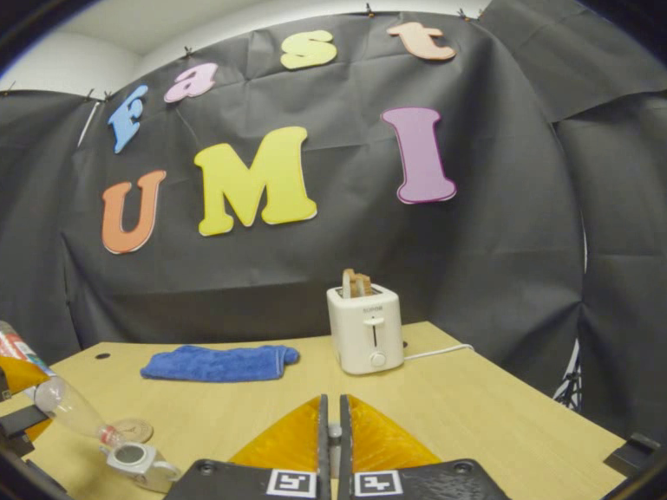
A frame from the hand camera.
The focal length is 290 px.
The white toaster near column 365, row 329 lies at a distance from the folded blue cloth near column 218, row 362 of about 366mm.
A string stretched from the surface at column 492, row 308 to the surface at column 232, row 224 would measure 765mm.
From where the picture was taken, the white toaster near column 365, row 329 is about 489mm away.
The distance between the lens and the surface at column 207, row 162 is 797mm.
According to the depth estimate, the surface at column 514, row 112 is 608mm from the camera.
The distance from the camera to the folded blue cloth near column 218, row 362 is 579mm.
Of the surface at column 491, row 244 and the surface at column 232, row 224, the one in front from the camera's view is the surface at column 491, row 244.
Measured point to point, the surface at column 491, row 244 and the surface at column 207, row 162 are 851mm apart.
